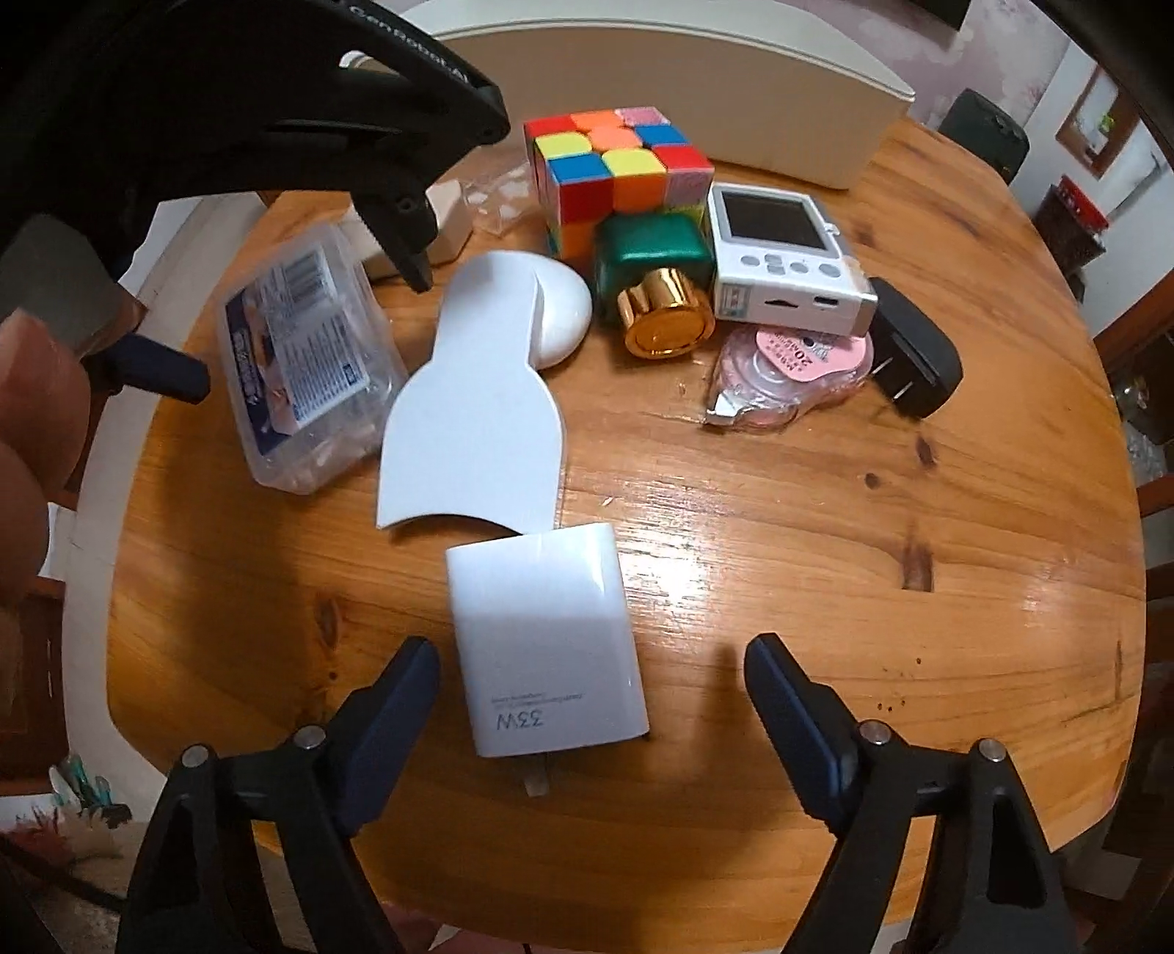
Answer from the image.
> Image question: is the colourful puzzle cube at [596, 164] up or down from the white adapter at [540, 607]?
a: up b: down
a: up
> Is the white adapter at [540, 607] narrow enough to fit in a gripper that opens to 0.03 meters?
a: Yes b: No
b: No
